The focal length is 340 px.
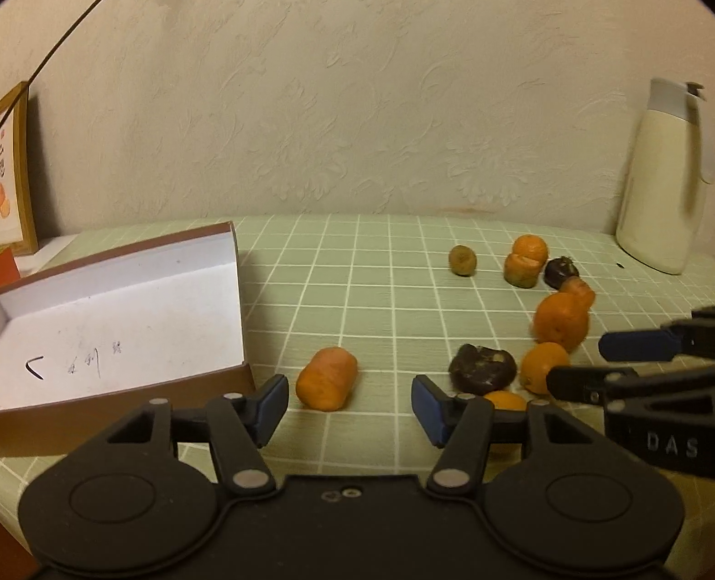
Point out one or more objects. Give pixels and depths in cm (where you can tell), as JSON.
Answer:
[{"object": "orange chunk", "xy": [327, 378], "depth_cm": 17.6}, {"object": "brown box", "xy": [133, 402]}]

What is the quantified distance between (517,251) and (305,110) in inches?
12.33

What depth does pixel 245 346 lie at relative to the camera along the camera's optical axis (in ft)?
0.53

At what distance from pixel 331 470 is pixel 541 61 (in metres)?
0.51

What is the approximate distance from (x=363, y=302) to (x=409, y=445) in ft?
0.45

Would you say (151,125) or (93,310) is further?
(151,125)

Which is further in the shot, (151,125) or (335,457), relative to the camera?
(151,125)

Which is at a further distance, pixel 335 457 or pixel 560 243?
pixel 560 243

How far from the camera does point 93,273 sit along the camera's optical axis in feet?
0.91

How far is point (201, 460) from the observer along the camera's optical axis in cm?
14.9

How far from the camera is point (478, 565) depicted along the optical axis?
3.7 centimetres

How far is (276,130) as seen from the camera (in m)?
0.41

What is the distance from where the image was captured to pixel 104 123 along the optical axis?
0.39 m

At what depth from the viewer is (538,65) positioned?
1.106 ft

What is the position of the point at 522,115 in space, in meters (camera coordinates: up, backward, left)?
(0.239, -0.380, -0.224)

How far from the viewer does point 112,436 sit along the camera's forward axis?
0.07 metres

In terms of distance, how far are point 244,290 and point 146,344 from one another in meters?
0.10

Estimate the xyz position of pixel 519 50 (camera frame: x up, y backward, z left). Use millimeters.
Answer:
(321, -330, -215)
